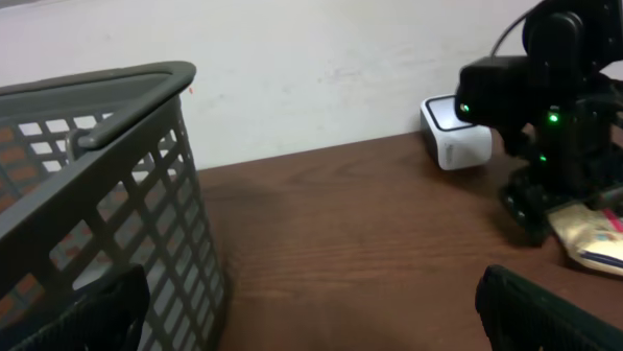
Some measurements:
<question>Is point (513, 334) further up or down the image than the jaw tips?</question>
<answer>Down</answer>
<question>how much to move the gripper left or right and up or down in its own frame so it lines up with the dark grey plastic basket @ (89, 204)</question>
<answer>Left by 0.118 metres; down by 0.027 metres</answer>
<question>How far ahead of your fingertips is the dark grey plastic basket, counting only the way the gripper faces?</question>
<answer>0.081 metres</answer>
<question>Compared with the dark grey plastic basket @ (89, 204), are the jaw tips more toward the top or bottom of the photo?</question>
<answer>Bottom</answer>
